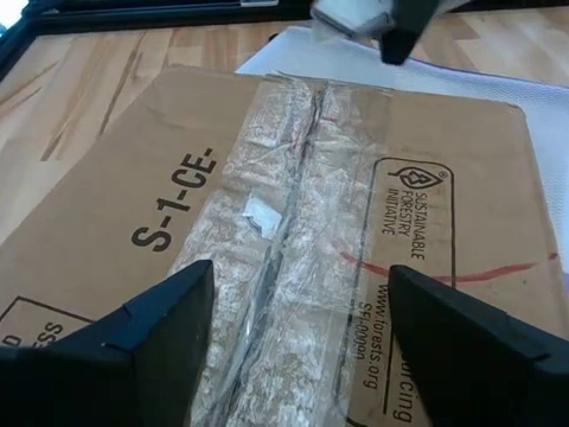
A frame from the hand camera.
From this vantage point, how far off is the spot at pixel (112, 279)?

~0.112 metres

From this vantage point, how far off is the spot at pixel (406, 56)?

~0.197 metres

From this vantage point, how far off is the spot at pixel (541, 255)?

~0.119 metres

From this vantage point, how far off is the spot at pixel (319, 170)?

~0.147 metres

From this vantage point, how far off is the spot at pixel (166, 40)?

~0.477 metres

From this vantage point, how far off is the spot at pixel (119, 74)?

~0.423 metres

